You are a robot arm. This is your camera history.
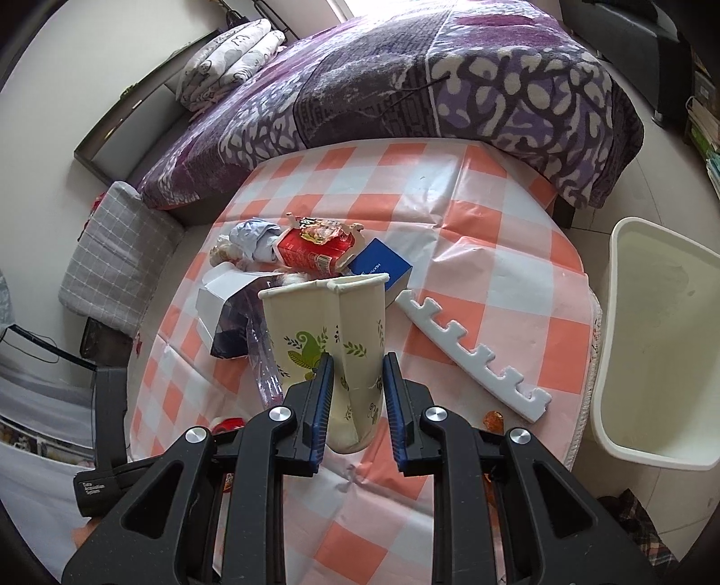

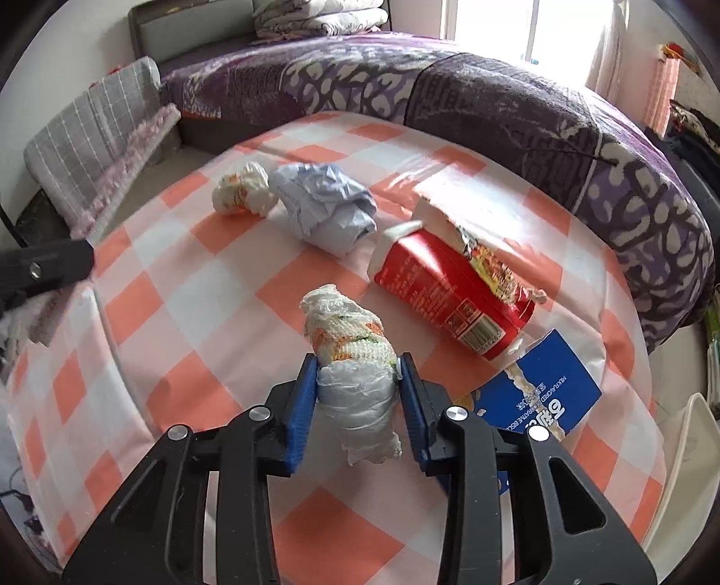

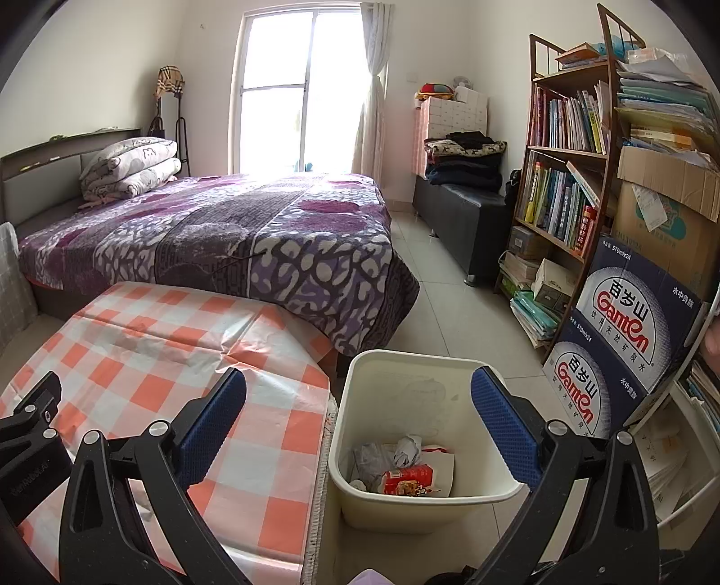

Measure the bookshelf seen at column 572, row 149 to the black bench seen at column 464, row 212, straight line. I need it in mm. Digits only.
631
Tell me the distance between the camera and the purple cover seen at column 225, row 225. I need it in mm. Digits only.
592
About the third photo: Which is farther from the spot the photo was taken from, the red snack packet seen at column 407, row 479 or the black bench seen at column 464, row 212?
black bench
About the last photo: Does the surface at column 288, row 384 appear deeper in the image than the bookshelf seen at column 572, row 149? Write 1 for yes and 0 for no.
0
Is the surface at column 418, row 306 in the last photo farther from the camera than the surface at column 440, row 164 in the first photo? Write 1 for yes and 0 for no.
1
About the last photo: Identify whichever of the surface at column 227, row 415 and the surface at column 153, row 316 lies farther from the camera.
surface at column 153, row 316
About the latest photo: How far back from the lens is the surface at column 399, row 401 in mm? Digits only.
428
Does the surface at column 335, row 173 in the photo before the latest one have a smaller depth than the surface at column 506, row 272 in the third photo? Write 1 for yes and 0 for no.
1
